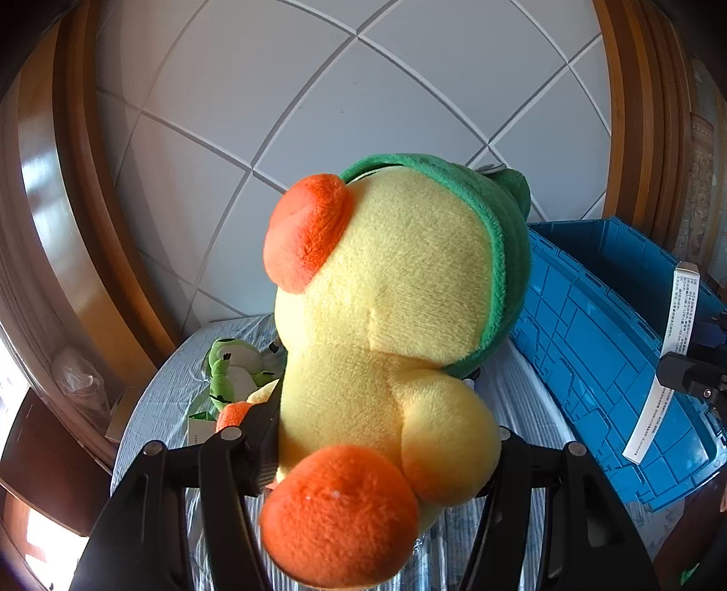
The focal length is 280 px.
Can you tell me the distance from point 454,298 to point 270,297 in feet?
2.65

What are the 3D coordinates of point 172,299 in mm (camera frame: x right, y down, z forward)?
(-658, -30, 802)

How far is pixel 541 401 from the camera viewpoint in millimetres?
484

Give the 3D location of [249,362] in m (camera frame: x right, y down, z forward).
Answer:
(-0.256, 0.122, 0.584)

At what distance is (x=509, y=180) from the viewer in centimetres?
10.8

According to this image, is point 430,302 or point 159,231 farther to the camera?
point 159,231

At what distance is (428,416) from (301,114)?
2.218ft

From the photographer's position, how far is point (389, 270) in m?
0.08

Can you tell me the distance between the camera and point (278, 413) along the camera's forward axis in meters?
0.08

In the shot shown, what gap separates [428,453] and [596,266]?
0.83 meters

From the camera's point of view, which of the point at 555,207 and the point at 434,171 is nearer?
the point at 434,171

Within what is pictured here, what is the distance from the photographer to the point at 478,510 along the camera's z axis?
34.4cm

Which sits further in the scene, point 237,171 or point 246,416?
point 237,171

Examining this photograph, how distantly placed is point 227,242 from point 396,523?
79.7 cm

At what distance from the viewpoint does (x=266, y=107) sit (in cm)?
50.1

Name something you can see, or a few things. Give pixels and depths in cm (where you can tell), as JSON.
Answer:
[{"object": "blue crate", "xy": [605, 346]}, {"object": "striped bedcover", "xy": [514, 400], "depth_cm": 50.2}, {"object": "green frog toy", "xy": [232, 368], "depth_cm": 53.9}, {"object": "yellow plush duck", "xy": [391, 291], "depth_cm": 7.6}]

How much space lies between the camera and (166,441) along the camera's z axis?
489 mm

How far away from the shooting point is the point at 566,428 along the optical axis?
0.41 meters
